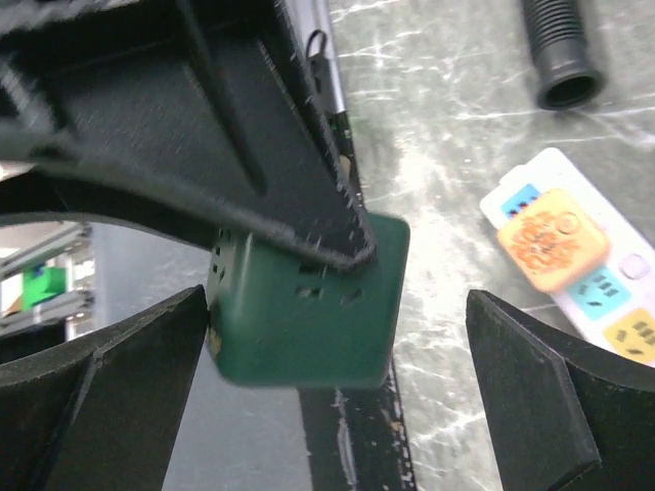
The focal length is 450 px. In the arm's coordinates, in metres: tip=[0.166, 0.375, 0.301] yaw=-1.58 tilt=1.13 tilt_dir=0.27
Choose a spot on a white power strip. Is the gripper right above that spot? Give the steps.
White power strip: at (641, 314)
Where the gripper would land: (337, 299)
Offset right in the picture ≈ 0.098 m
Offset up in the picture ≈ -0.001 m
Picture right, in the arm's axes = (cos(yaw), sin(yaw)) = (cos(-1.58), sin(-1.58)) = (-0.009, -1.000)
Picture up, in the arm's axes = (-sin(yaw), cos(yaw)) = (1.000, -0.009)
Move = offset right × picture right + offset up × picture up = 0.098 × (-0.009, -1.000) + (-0.001) × (1.000, -0.009) = (-0.002, -0.098) m
Goal = tip + move = (0.166, 0.375) + (-0.002, -0.098) = (0.164, 0.277) m
Length of the move = √((-0.002)² + (-0.098)²) = 0.098 m
Lined up (within 0.02 m)? 0.098 ≥ 0.02, so no
